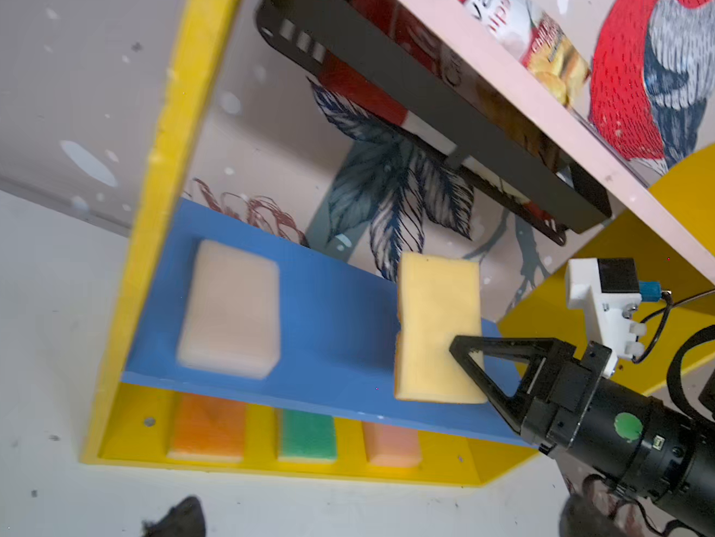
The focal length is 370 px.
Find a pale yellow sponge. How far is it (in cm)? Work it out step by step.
Pixel: (439, 284)
Edge pixels: (440, 402), (445, 258)
Size in the image = √((445 - 440)² + (402 - 258)²) = 144 px
Physical size ≈ 11.8 cm
Distance from the camera = focal length · physical size / size in the image = 370 · 11.8 / 144 = 30.3 cm
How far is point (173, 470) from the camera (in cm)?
35.5
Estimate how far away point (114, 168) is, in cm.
47.7
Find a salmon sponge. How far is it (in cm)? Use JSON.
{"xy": [232, 320], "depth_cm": 29.1}
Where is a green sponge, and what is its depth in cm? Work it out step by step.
Pixel: (305, 429)
Edge pixels: (278, 436), (336, 436)
Size in the image = 336 - 278 = 58 px
Physical size ≈ 6.8 cm
Distance from the camera = focal length · physical size / size in the image = 370 · 6.8 / 58 = 43.4 cm
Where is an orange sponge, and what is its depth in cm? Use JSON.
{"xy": [211, 420], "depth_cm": 37.2}
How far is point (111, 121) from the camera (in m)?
0.44
